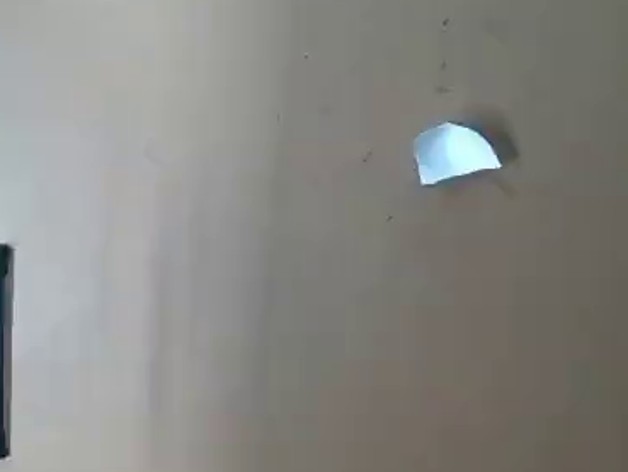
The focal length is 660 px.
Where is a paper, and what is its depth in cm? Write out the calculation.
Pixel: (451, 150)
Edge pixels: (416, 159), (488, 142)
Span in the image = sqrt((488 - 416)^2 + (159 - 142)^2) = 74 px
Real span: about 6.2 cm
Depth = focal length * real span / span in the image = 660 * 6.2 / 74 = 55.3 cm
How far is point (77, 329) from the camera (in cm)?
61.9
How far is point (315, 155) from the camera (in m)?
0.58
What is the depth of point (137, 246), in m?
0.60
